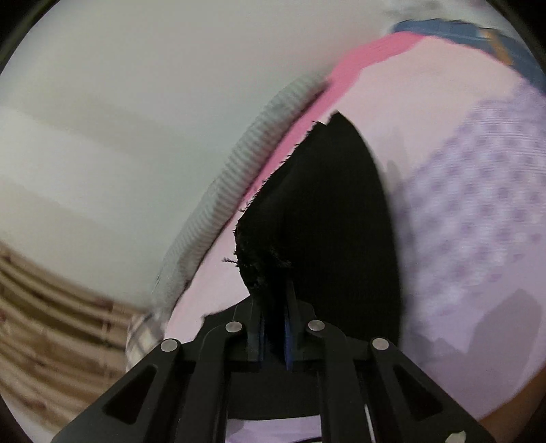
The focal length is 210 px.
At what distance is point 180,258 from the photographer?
1.882 feet

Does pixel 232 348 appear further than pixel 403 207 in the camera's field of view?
No

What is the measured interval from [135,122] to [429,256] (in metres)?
0.668

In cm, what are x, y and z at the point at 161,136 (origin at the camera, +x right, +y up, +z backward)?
(-30.8, 26.5, -48.7)

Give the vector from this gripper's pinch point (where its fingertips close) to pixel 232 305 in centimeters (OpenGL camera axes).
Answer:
(-7.4, -10.1, -24.0)

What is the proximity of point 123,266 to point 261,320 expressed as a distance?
3.282 ft

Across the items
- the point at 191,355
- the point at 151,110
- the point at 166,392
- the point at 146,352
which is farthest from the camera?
the point at 146,352

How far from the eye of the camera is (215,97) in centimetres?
44.7

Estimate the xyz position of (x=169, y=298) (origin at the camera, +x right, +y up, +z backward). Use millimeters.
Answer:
(-364, -237, -661)

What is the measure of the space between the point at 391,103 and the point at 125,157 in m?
0.666

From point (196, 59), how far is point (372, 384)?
24.06 inches

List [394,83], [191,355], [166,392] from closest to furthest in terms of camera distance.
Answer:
[166,392], [191,355], [394,83]

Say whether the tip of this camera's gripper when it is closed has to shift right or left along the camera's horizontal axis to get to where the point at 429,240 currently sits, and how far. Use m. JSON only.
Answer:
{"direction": "right", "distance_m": 0.128}

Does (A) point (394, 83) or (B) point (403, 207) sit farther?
(A) point (394, 83)

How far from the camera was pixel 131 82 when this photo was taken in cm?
35.1

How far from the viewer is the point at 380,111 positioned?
0.739ft

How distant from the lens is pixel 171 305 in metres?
0.694

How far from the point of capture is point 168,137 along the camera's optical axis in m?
0.495

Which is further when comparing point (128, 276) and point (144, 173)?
point (128, 276)

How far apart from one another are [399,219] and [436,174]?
0.059m

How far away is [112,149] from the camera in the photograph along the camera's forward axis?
0.460m

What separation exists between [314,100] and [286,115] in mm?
72

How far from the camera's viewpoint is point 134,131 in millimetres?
450

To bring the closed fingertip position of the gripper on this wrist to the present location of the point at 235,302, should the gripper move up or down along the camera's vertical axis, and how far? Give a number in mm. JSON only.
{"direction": "down", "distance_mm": 93}

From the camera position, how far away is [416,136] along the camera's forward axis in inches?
6.77

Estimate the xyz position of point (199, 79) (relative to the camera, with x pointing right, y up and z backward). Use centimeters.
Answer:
(-18.2, 38.2, -40.5)

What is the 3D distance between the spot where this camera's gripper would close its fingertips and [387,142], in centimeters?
21.1
